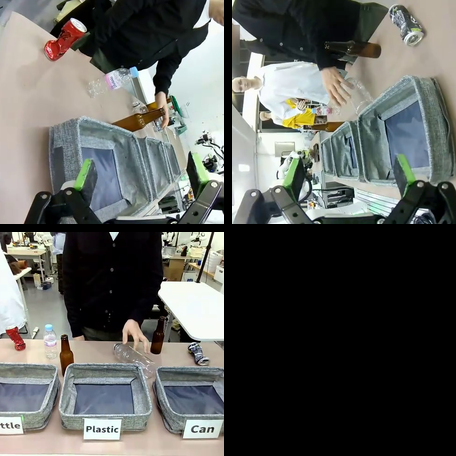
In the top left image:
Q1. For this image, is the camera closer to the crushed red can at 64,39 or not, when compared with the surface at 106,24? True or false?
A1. true

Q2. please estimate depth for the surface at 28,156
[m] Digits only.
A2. 0.269

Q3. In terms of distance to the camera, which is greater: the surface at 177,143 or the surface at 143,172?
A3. surface at 177,143

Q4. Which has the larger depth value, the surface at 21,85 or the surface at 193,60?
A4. surface at 193,60

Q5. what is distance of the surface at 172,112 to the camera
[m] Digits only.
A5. 2.161

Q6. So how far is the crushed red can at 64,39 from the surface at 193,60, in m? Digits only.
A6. 2.448

